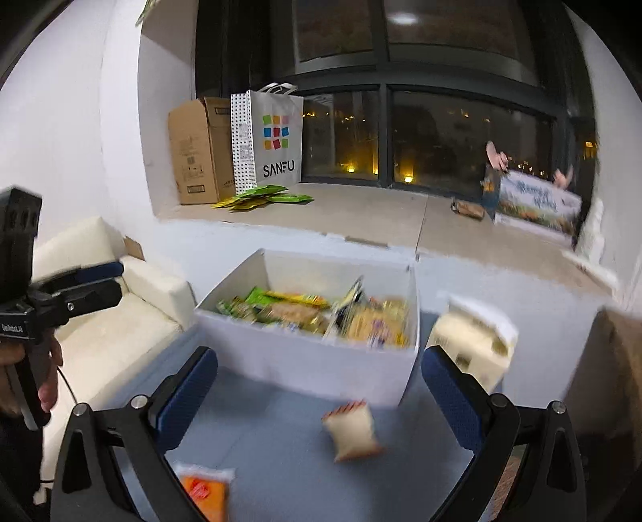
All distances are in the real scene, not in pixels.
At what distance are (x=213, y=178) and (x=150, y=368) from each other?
642 millimetres

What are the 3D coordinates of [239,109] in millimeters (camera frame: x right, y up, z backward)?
(-260, 574, -667)

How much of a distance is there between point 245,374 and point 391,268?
0.292 m

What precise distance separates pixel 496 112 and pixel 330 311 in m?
0.903

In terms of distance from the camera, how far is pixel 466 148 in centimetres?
68.4

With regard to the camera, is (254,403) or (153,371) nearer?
(254,403)

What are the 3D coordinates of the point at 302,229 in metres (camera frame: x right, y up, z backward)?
(-0.030, 0.103, -0.518)

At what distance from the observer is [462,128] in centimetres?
65.3

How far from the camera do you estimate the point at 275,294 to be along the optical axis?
45.0 centimetres

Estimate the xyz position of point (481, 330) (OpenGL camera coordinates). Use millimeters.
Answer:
(233, -74, -286)

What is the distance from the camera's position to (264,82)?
0.917 metres

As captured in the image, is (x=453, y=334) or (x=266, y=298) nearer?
(x=453, y=334)

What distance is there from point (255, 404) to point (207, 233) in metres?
0.522

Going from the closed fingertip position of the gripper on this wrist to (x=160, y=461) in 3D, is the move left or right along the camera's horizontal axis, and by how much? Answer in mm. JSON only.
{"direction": "left", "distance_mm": 40}

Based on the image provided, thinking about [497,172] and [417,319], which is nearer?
[417,319]

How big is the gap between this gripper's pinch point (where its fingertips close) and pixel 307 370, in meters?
0.179

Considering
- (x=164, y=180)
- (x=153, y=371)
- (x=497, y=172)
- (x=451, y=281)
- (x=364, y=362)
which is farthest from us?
(x=164, y=180)

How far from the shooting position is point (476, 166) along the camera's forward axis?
27.36 inches

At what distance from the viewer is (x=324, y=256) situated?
442mm

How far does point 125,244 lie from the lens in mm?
1064

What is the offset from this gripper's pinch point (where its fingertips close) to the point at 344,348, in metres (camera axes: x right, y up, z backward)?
(0.028, -0.038, -0.122)

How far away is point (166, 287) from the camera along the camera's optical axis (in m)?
0.809

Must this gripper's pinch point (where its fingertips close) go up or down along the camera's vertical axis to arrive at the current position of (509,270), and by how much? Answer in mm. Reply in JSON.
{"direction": "up", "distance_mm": 49}

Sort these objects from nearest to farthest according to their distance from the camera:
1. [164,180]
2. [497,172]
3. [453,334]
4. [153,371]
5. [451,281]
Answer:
[453,334] < [153,371] < [451,281] < [497,172] < [164,180]

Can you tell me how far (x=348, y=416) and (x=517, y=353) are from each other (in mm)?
419

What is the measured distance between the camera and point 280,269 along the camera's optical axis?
0.477m

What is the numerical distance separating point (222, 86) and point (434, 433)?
1437mm
